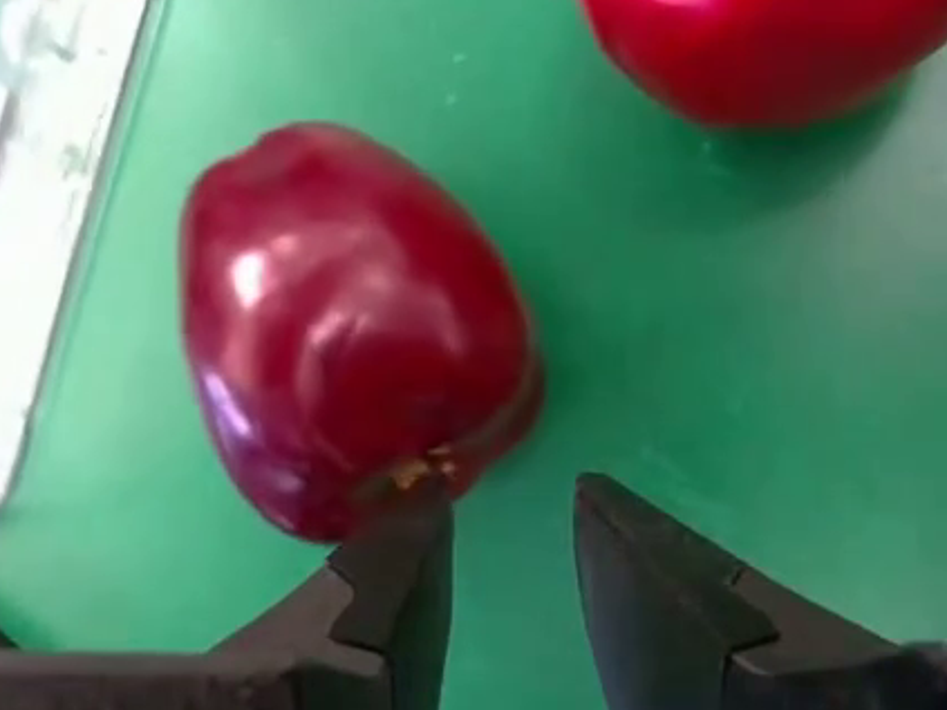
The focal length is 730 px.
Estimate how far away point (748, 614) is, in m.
0.065
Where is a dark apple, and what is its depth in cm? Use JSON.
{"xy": [350, 323], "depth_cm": 12.1}
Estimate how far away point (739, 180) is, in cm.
15.4
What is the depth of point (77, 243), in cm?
22.6
